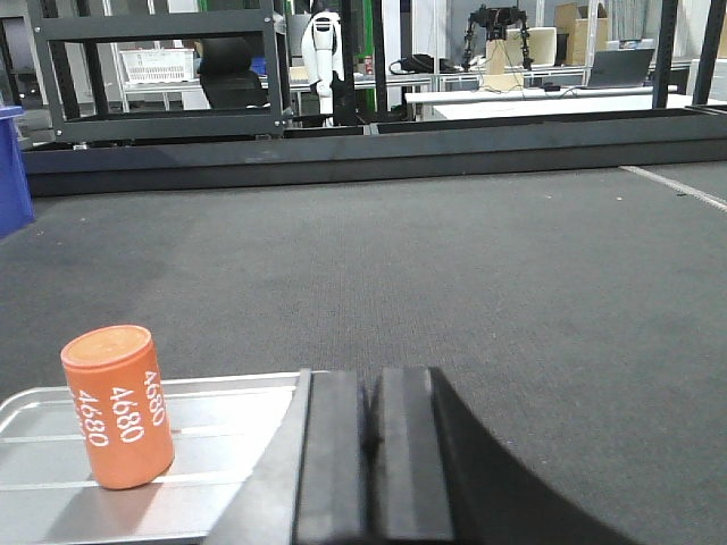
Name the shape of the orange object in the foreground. An upright cylinder.
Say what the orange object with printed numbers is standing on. The orange object is standing on a flat silver tray-like surface.
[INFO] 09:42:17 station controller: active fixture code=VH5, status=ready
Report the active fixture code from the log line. The active fixture code is VH5.
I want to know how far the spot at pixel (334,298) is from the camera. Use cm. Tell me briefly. Approximately 54.7 cm.
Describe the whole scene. A dark work surface fills most of the view, with an orange item standing on a silver surface at the lower left and dark gripper fingers at the bottom edge. Behind it are a dark metal frame, a white robot arm and a white table in a cluttered workspace.
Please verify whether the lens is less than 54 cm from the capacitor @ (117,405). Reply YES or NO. YES
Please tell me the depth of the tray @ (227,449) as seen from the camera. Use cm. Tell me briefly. 34.2 cm or so.
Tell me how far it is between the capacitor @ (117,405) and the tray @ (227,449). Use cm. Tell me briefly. Around 7.6 cm, point to point.
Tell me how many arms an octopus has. An octopus has eight arms.
